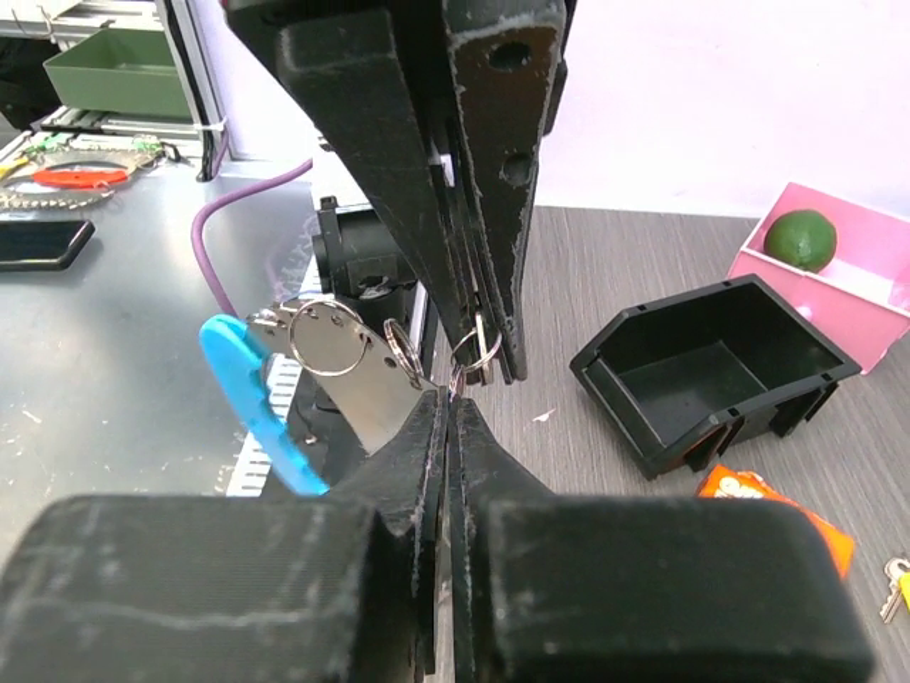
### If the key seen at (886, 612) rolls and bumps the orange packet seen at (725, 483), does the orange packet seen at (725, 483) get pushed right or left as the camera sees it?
Left.

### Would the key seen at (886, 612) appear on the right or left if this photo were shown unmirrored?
Right.

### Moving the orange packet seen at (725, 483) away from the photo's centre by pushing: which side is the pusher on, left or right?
Left.

